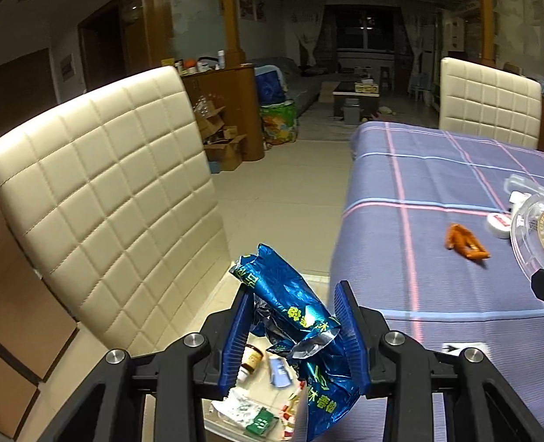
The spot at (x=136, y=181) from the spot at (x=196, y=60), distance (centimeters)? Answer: Looks like 245.6 centimeters.
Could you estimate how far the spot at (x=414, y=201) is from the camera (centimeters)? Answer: Estimated at 31.1 centimeters.
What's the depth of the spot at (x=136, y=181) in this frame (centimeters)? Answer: It's roughly 39.7 centimeters from the lens.
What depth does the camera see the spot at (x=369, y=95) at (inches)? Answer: Maybe 114.2 inches.
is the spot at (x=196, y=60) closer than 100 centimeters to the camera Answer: no
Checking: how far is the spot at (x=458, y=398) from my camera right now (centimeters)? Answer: Somewhere near 4.8 centimeters.
